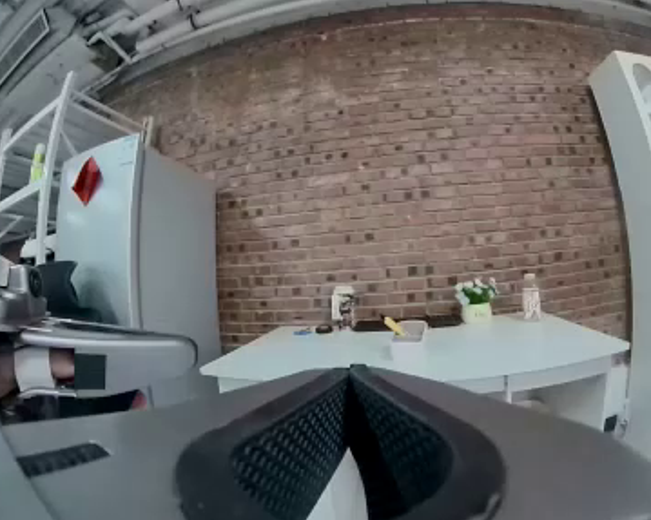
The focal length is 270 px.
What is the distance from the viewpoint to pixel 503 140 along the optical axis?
1.069 metres

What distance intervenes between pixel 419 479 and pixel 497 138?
1430mm

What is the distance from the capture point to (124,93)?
1660 mm

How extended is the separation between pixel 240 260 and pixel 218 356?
49.3 centimetres

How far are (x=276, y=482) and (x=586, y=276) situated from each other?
153.7 cm

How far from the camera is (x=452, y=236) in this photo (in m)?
1.136

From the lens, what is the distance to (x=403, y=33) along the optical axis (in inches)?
46.30

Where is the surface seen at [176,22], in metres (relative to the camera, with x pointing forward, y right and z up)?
(1.232, -0.957, 1.422)

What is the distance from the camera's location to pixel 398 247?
1.193 m

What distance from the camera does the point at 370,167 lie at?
4.006ft

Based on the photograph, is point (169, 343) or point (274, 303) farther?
point (274, 303)

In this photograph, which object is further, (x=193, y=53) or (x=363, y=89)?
(x=193, y=53)

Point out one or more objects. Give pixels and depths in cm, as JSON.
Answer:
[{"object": "box", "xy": [408, 332], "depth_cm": 80.4}]

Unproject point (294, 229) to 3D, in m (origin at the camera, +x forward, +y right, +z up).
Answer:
(1.306, -0.149, 0.146)

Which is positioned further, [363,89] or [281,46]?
[281,46]

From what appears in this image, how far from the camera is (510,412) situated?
0.068m

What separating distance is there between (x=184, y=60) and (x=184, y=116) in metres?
0.493

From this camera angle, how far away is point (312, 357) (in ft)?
2.742
